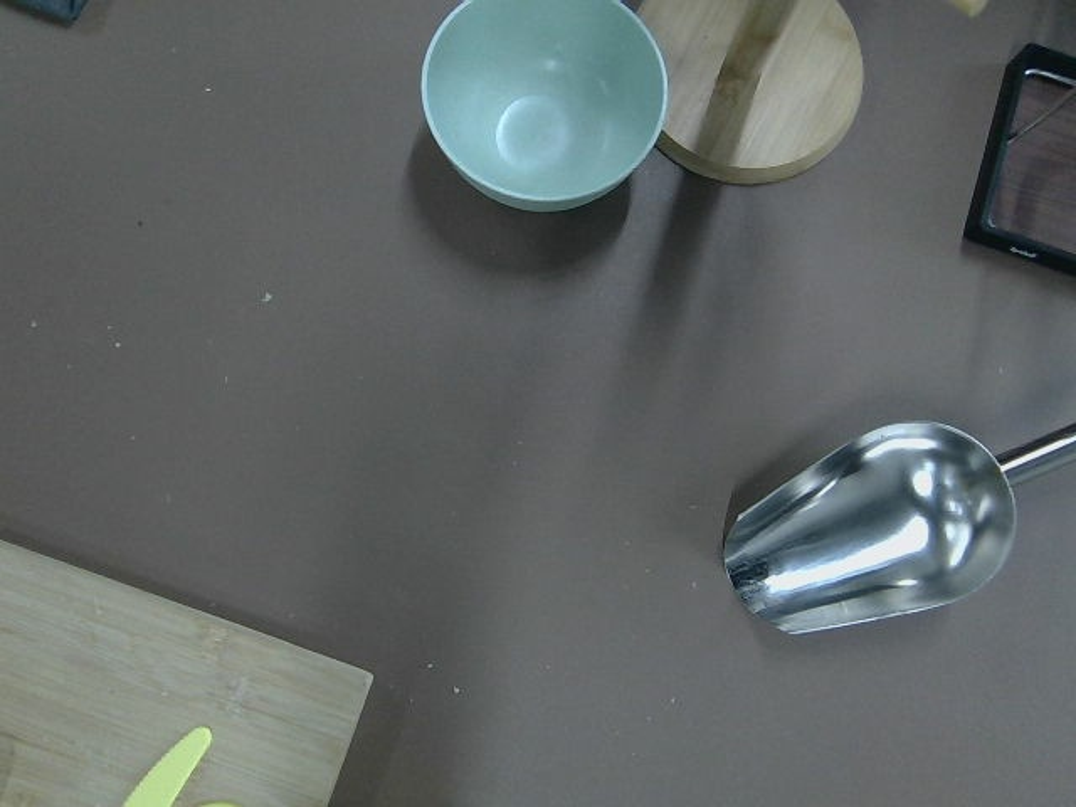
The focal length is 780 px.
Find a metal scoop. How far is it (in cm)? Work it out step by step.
Location: (895, 525)
Edge pixels: (886, 426), (923, 609)
Size in the image = √((923 − 886)² + (609 − 426)²) = 187 px
Actual size ≈ 9.7 cm
Depth = focal length × actual size / size in the image = 780 × 9.7 / 187 = 40.5 cm
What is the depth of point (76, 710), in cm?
39.9
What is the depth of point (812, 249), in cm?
47.1
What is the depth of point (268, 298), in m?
0.455
